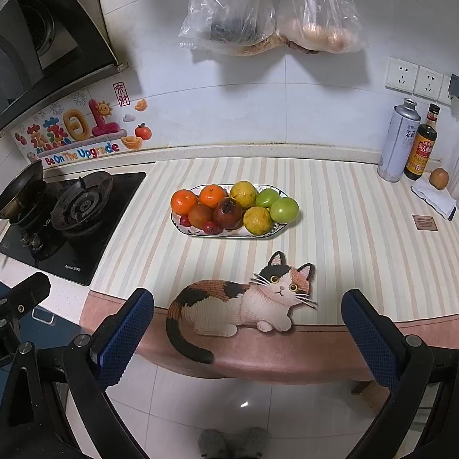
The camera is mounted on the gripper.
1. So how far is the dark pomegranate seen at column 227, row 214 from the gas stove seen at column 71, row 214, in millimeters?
The real-world distance between the dark pomegranate seen at column 227, row 214 and the gas stove seen at column 71, row 214 is approximately 526 mm.
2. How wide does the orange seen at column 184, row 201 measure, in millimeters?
The orange seen at column 184, row 201 is approximately 56 mm in width.
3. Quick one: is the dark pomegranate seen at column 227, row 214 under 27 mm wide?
no
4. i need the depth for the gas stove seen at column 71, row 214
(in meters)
The gas stove seen at column 71, row 214 appears at a camera distance of 0.581 m.
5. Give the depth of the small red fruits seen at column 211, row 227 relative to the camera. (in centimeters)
The small red fruits seen at column 211, row 227 sits 47.5 cm from the camera.
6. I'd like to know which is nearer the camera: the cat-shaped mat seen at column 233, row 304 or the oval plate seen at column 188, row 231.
Comparing the cat-shaped mat seen at column 233, row 304 with the oval plate seen at column 188, row 231, the nearer to the camera is the cat-shaped mat.
